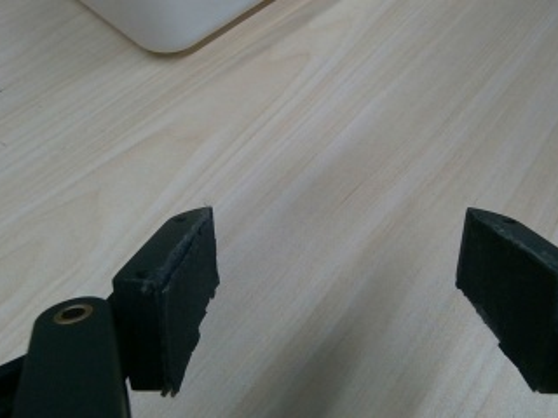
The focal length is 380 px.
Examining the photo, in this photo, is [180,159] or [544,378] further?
[180,159]

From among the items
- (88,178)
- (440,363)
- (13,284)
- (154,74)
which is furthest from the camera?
(154,74)

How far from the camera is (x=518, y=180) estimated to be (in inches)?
6.65

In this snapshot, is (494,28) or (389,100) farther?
(494,28)

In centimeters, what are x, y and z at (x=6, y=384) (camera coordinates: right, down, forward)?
(-4.4, 2.8, 6.4)

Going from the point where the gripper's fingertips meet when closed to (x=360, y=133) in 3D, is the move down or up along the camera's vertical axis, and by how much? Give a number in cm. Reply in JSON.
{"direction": "up", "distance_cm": 4.5}

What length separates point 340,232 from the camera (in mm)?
161

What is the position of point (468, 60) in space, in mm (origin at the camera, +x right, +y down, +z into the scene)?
(108, -85, 207)

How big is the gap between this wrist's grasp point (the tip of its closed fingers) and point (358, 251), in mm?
48

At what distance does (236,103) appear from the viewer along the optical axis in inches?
7.79

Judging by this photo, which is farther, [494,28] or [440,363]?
[494,28]

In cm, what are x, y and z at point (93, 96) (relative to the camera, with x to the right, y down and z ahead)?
(-9.7, -5.9, 20.5)

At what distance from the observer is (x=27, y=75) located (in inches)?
8.43

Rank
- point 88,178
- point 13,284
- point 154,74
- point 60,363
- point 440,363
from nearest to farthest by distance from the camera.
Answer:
point 60,363
point 440,363
point 13,284
point 88,178
point 154,74

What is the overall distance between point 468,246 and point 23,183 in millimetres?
188

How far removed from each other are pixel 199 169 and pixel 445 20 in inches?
6.90

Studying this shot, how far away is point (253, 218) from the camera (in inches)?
6.55

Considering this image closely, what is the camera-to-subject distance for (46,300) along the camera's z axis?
15.4 centimetres

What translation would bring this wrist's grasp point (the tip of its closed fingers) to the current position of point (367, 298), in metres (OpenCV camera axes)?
(0.017, 0.028, 0.035)

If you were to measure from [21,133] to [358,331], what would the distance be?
7.32 inches

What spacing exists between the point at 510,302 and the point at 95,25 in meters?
0.257

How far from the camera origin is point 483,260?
0.291 feet

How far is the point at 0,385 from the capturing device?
63 mm

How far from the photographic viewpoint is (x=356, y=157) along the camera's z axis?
0.179m

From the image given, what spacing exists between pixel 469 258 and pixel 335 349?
6.6 centimetres

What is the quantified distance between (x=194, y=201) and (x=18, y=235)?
75 millimetres

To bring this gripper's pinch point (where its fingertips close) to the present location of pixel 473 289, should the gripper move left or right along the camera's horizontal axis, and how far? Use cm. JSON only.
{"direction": "right", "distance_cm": 3.2}
